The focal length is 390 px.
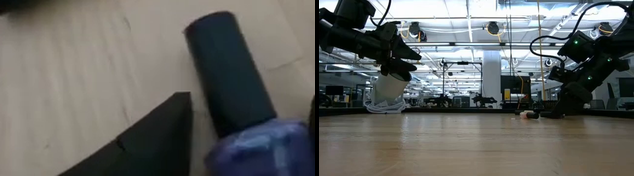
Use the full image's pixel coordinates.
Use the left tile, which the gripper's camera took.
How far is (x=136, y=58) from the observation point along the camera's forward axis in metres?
0.095

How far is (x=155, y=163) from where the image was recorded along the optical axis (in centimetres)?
7.1

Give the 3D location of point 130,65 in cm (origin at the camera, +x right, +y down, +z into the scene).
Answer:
(-0.6, -0.6, 9.5)

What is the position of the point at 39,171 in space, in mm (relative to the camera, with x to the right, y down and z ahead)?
(-27, 19, 99)

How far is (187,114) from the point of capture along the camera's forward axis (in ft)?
0.311

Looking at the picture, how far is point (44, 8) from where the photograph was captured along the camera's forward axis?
0.351ft

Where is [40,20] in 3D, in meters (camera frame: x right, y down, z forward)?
(-0.030, -0.018, 0.106)

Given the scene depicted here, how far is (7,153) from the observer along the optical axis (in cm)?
10.1

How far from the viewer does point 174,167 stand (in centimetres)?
8.3

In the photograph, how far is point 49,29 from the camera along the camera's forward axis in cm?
10.5

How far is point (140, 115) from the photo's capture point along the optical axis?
0.095 metres

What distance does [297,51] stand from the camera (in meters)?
0.092
